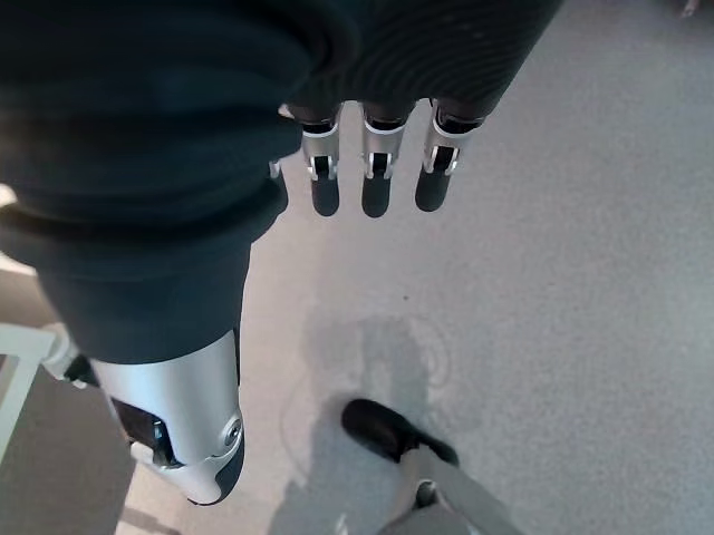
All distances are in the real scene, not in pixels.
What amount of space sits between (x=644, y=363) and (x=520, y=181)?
371 mm

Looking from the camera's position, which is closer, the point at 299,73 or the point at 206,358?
the point at 299,73

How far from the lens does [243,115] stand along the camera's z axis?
0.07 meters

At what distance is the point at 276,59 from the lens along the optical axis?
2.48 inches

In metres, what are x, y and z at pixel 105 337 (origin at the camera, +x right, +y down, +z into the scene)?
(-0.055, 0.013, 0.084)

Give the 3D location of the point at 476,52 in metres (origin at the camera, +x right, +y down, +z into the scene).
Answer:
(0.031, -0.052, 0.081)

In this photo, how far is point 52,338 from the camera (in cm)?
53.6

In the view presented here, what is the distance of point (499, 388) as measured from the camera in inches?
22.97

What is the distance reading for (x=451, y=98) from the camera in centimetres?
9.8

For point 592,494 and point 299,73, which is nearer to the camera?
point 299,73

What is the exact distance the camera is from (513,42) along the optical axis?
0.08m

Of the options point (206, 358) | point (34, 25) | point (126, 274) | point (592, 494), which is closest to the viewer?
point (34, 25)

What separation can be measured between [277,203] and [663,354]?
725 millimetres

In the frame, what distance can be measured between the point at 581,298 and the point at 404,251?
0.31 meters

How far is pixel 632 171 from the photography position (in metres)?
0.65

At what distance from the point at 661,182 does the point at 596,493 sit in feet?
1.79

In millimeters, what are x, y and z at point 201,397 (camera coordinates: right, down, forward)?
(-42, 35, 108)

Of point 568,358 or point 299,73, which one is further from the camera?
point 568,358

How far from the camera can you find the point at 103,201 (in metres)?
0.06

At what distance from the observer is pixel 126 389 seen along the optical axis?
9.9cm

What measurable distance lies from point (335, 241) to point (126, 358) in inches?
24.35

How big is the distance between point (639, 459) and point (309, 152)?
675 mm

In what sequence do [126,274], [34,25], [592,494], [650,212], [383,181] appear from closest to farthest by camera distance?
[34,25]
[126,274]
[383,181]
[592,494]
[650,212]
